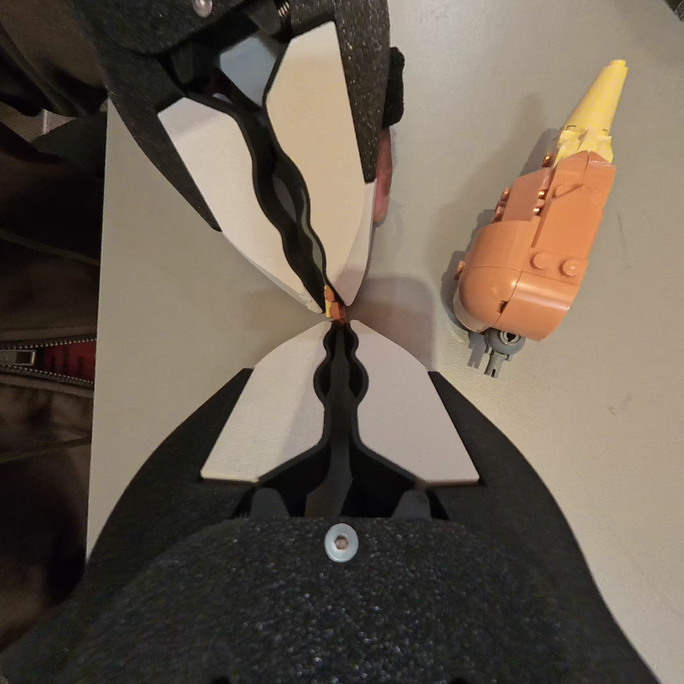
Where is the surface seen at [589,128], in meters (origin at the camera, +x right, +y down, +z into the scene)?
(0.087, -0.075, 0.101)

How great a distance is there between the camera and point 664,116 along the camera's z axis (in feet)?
0.414

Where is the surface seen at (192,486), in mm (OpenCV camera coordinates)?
(-32, 31, 62)

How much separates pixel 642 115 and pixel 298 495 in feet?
0.687

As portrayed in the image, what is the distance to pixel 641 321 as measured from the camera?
120 mm

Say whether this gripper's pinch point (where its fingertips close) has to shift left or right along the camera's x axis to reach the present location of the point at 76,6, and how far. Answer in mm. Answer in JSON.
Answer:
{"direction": "left", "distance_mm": 77}

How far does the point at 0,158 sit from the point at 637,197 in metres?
0.369

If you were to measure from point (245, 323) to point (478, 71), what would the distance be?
18.0 cm

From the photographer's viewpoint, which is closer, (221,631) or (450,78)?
(221,631)

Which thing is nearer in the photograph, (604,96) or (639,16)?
(604,96)

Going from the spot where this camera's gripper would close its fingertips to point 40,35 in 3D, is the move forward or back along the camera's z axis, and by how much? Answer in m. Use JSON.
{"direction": "forward", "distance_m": 0.042}

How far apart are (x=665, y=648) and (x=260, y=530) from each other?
0.550 ft

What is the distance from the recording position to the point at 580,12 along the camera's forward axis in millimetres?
139

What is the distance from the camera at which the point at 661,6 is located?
131mm

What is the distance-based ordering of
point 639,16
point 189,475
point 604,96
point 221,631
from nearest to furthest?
point 221,631, point 189,475, point 604,96, point 639,16

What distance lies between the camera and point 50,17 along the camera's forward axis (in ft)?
0.586

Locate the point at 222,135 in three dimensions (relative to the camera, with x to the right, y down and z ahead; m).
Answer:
(-0.041, -0.070, 0.098)

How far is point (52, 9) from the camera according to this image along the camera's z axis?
175 millimetres

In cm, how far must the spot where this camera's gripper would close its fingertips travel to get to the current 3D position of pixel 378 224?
5.8

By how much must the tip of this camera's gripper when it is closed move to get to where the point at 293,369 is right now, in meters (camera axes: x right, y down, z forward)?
(-0.016, 0.017, -0.049)

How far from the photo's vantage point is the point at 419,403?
0.276 ft

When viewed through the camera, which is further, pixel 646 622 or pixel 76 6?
pixel 646 622

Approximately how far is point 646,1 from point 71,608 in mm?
284

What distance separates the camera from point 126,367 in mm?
180

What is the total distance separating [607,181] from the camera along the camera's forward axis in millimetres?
90

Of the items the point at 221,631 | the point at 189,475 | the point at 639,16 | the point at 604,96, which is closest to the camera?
the point at 221,631

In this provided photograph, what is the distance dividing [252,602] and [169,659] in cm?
1.1
